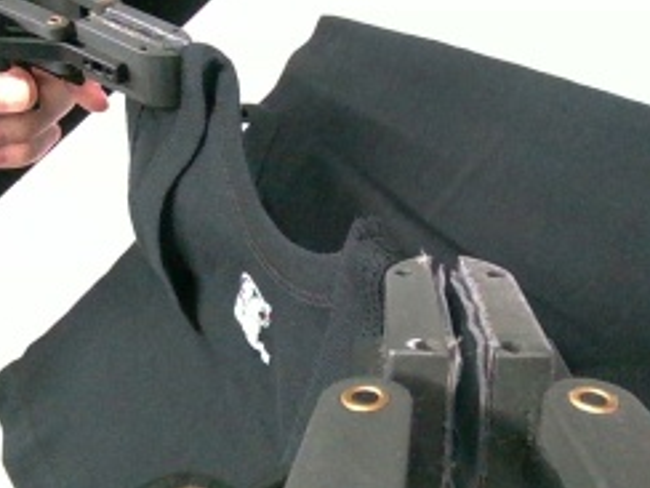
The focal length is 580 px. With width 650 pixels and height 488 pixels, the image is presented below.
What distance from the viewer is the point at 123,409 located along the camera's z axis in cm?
28.3

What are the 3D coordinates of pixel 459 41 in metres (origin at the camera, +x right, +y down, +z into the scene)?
(0.072, -0.108, 0.306)

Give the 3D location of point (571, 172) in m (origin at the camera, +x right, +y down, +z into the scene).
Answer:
(0.096, -0.028, 0.218)

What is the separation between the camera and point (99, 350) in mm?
321

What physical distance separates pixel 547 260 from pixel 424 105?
0.118 m

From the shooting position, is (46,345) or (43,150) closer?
(43,150)

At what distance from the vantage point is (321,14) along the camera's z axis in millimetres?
405

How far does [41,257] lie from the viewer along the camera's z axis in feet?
1.389

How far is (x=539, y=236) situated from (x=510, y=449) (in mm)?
147

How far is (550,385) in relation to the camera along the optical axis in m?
0.075

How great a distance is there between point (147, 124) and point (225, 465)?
140mm

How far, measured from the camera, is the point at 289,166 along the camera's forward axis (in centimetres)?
32.1

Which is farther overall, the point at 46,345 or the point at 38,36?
the point at 46,345

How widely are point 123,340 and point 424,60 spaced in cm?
21.8

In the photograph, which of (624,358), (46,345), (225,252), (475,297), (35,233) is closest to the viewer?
(475,297)

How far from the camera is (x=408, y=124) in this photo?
0.286 metres

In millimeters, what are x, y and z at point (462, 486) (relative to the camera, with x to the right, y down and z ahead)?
(20, 36, 82)

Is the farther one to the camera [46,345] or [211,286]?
[46,345]

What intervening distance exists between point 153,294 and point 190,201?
105 mm

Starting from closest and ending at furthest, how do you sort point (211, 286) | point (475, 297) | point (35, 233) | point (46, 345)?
point (475, 297)
point (211, 286)
point (46, 345)
point (35, 233)

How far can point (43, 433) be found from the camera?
1.007 ft

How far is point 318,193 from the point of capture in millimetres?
294

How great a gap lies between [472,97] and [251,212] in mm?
130
